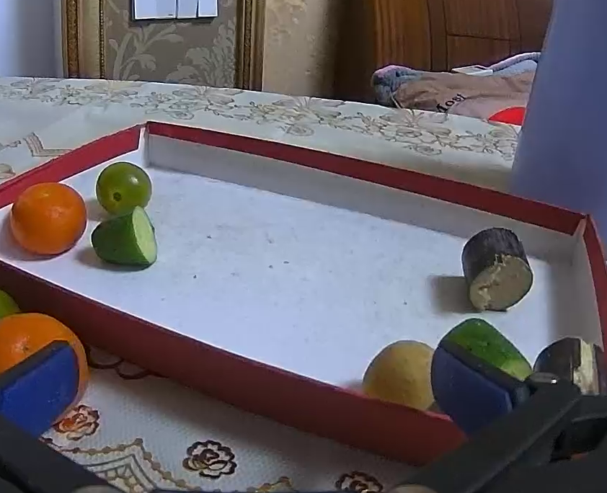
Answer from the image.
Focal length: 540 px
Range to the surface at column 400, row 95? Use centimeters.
Its depth is about 106.2 cm.
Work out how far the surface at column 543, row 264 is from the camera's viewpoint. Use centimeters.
About 30.6 cm from the camera.
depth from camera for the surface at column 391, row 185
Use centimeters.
The camera is 33.5 cm from the surface at column 391, row 185.
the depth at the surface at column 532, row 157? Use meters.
Its depth is about 0.372 m.
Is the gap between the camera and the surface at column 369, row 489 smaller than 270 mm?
yes
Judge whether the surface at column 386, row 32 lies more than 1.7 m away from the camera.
no
